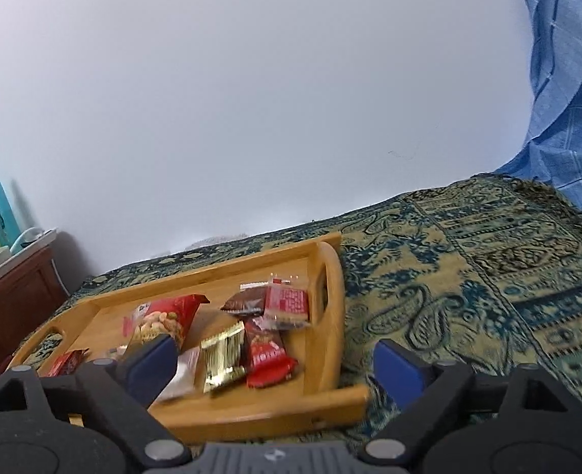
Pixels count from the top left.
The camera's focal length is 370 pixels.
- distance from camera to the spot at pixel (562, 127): 0.492 metres.
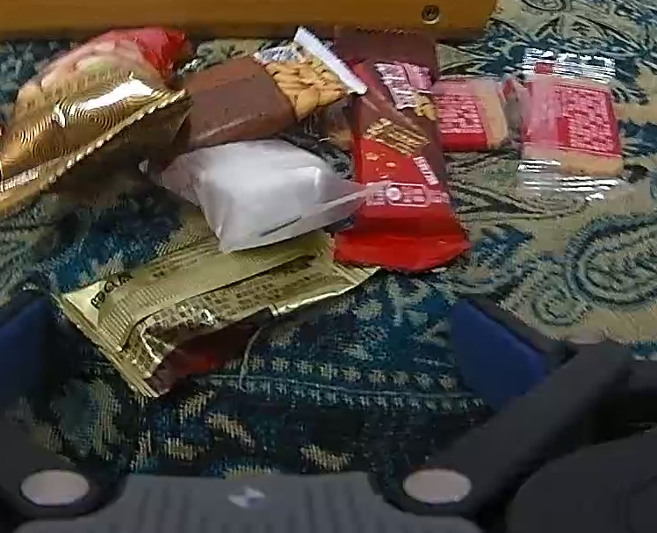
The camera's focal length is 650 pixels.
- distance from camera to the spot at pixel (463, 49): 0.275 metres.
